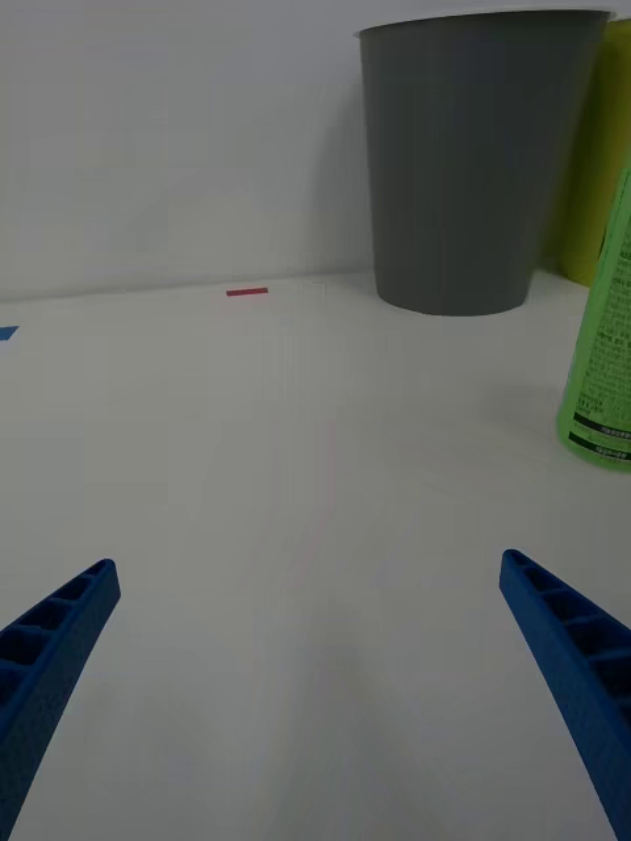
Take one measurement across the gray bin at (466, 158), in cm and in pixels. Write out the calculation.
Actual span ~ 23.3 cm
Edge pixels: (483, 13), (503, 312)
Span in the image = sqrt((503 - 483)**2 + (312 - 13)**2) = 300 px
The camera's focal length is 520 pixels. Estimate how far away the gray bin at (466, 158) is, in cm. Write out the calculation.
Distance from the camera = focal length * actual span / span in the image = 520 * 23.3 / 300 = 40.4 cm
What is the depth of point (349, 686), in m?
0.17
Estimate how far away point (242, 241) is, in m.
0.59
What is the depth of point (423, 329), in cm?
46.2
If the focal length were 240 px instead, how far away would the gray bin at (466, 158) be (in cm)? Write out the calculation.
Distance from the camera = focal length * actual span / span in the image = 240 * 23.3 / 300 = 18.6 cm
